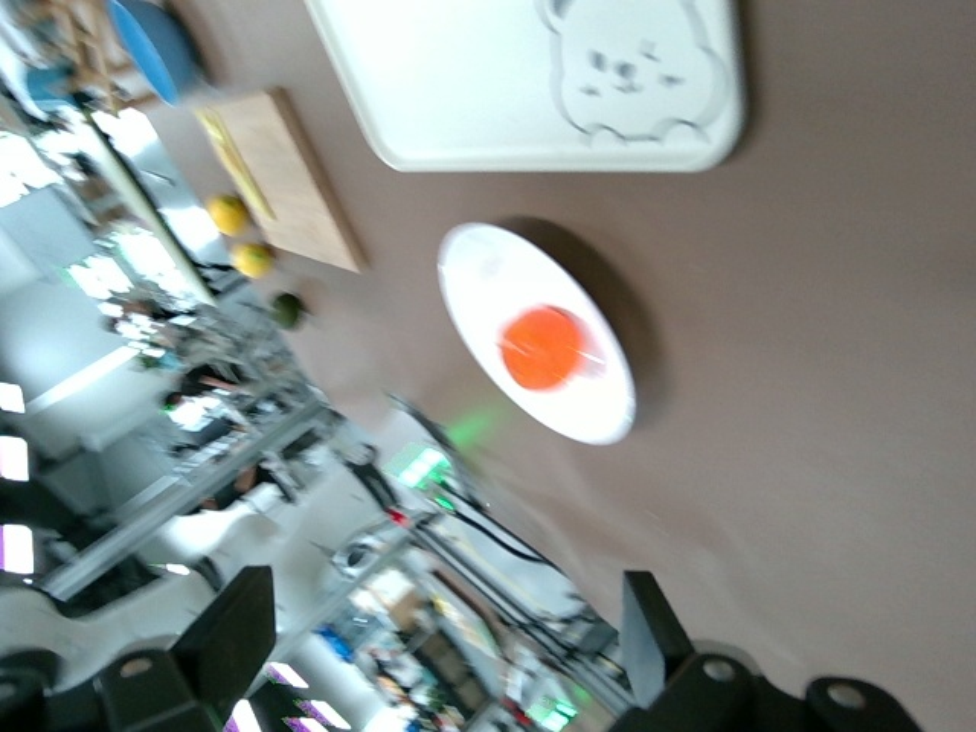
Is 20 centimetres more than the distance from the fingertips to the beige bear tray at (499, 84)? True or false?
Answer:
false
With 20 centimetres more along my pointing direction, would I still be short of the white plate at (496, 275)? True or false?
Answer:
true
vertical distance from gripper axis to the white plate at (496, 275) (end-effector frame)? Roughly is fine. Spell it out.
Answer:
up by ten centimetres
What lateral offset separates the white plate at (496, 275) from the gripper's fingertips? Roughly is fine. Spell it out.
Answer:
right by two centimetres
